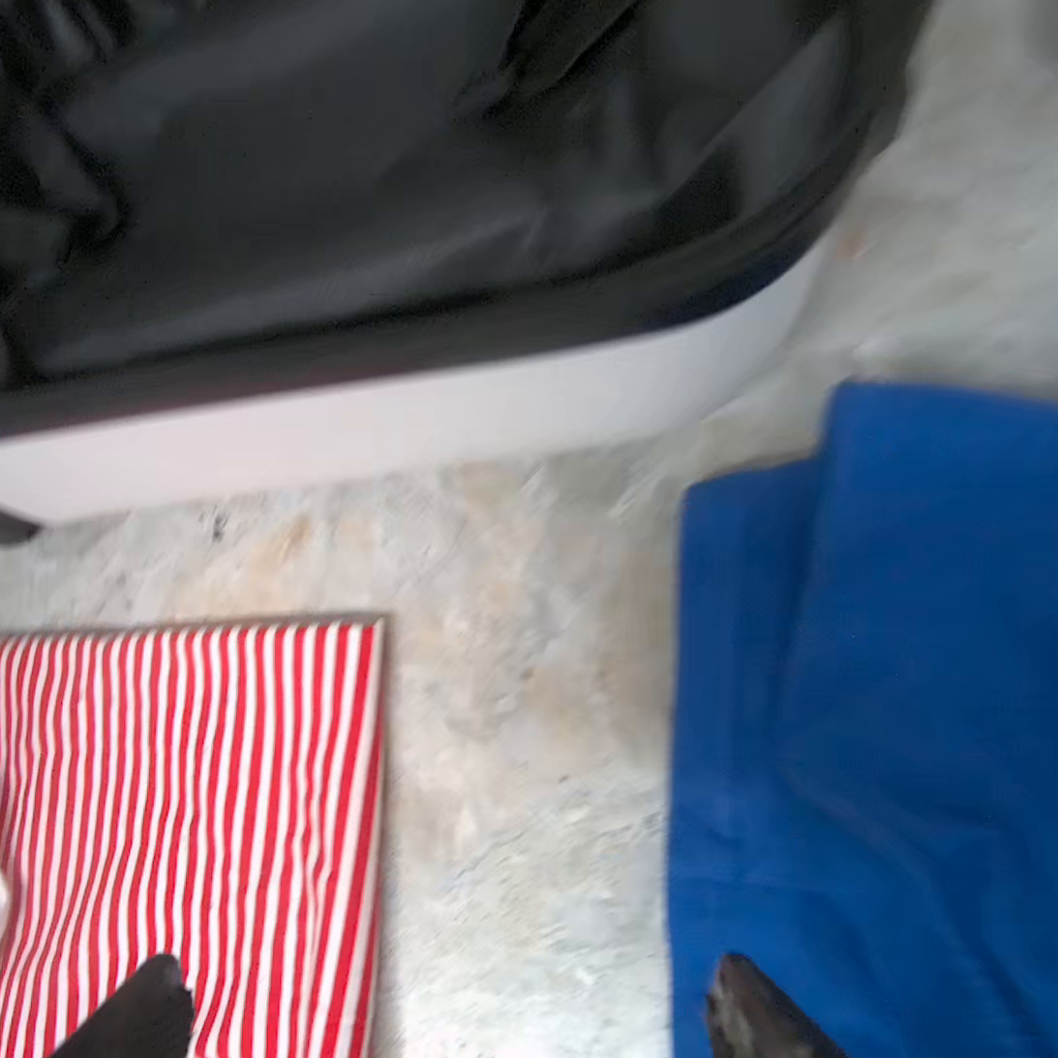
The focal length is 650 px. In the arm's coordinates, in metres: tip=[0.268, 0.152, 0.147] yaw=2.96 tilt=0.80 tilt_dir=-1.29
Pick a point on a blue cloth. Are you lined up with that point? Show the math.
Blue cloth: pixel (1044, 747)
Spot straight below the gripper: (598, 872)
Error right in the picture ≈ 0.109 m
Error up in the picture ≈ 0.034 m
Picture right, in the arm's axes = (cos(yaw), sin(yaw)) = (cos(2.96), sin(2.96)) = (-0.984, 0.181)
Picture up, in the arm's axes = (-sin(yaw), cos(yaw)) = (-0.181, -0.984)
Move = error right × picture right + error up × picture up = 0.109 × (-0.984, 0.181) + 0.034 × (-0.181, -0.984) = (-0.113, -0.014) m
Goal = tip + move = (0.268, 0.152) + (-0.113, -0.014) = (0.155, 0.138) m
Distance to move = √((-0.113)² + (-0.014)²) = 0.114 m
Lined up (within 0.02 m)? 0.114 ≥ 0.02, so no
